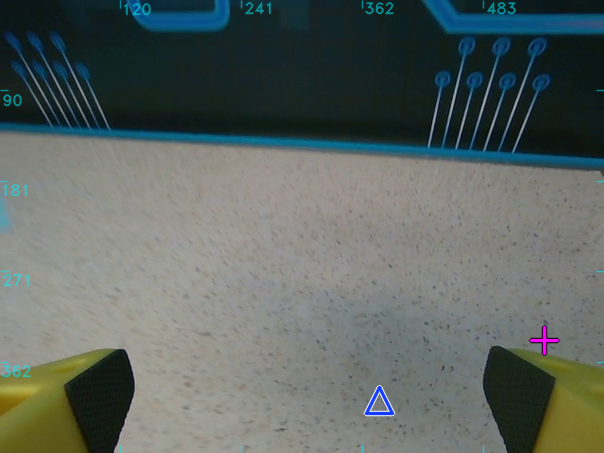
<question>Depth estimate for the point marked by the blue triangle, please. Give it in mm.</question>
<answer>271</answer>
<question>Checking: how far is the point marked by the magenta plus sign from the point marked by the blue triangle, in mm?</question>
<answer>146</answer>
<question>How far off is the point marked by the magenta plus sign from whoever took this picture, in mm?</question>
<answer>296</answer>
